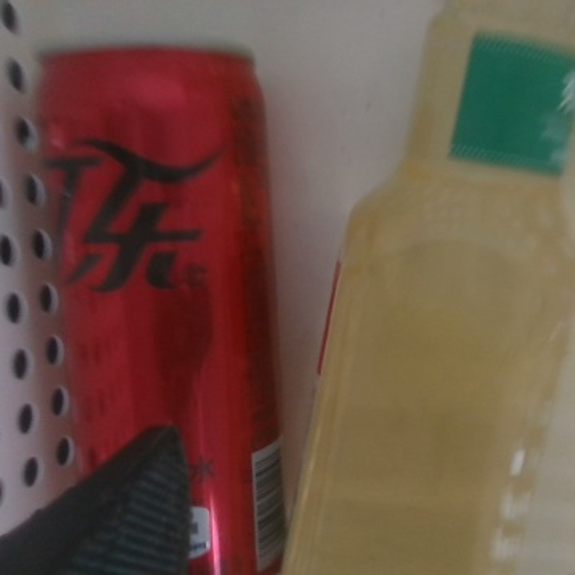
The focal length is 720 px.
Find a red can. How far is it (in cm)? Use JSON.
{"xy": [150, 111], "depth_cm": 17.8}
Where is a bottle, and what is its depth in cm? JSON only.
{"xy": [483, 273], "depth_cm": 20.8}
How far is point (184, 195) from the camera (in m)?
0.182
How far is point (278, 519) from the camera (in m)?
0.213
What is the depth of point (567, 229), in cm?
22.3
